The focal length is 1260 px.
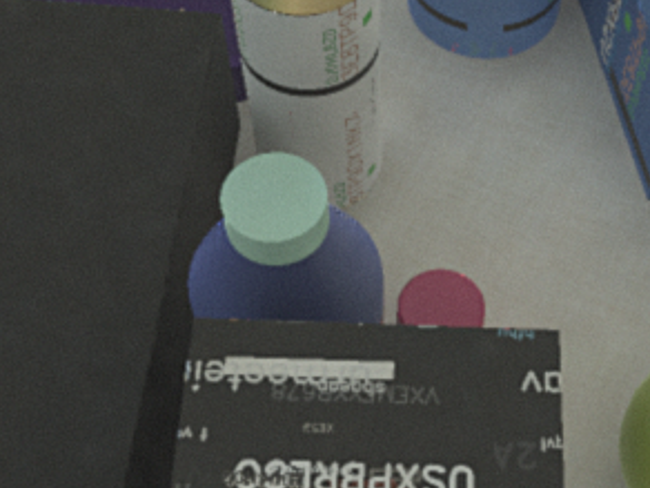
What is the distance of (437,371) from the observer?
33.4 centimetres

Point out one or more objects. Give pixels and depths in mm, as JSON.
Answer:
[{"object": "can", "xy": [310, 38], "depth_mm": 440}]

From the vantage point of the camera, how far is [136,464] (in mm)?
418

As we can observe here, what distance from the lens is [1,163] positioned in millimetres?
469

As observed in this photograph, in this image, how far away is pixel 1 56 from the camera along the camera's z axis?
1.622 feet

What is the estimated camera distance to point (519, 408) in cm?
32.8

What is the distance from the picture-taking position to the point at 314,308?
37.8cm
